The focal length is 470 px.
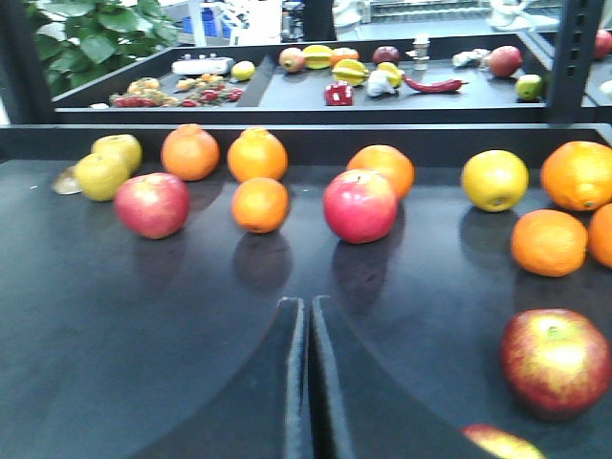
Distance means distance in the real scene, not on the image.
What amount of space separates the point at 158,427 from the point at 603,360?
13.83 inches

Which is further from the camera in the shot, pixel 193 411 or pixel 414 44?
pixel 414 44

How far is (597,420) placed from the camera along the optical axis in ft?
1.229

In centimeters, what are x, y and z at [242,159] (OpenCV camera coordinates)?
(-9.9, -9.0, 76.2)

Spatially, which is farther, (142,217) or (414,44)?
(414,44)

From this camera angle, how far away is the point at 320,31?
3.443 m

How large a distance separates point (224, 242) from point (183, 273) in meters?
0.081

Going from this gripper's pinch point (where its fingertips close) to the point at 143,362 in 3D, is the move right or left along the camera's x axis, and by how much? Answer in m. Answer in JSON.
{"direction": "left", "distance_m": 0.157}

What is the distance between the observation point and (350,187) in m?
0.588

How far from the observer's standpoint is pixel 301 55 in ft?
4.918

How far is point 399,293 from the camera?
1.740ft

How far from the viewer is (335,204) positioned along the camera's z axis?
592mm

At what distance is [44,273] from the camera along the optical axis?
0.618 metres

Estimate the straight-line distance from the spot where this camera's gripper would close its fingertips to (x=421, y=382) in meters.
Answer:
0.339

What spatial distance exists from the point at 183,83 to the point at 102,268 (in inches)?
36.57

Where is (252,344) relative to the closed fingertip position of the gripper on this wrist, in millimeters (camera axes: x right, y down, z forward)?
(-51, 101, 358)

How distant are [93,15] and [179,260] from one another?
2.092 m

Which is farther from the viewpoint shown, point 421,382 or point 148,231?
point 148,231

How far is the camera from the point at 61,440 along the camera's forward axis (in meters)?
0.397

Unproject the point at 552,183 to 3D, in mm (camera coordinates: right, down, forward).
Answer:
(337, -43, 646)

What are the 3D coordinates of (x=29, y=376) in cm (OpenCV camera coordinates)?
(-26.5, 15.6, 46.2)

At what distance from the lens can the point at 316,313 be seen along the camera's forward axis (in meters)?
0.106

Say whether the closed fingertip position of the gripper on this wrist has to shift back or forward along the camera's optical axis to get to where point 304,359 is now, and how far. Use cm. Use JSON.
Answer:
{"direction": "back", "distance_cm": 2.0}

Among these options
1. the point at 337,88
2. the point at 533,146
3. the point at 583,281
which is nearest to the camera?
the point at 583,281

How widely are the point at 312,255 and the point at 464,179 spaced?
0.249 meters

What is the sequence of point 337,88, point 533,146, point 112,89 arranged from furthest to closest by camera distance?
point 112,89, point 337,88, point 533,146

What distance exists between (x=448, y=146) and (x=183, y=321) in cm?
52.6
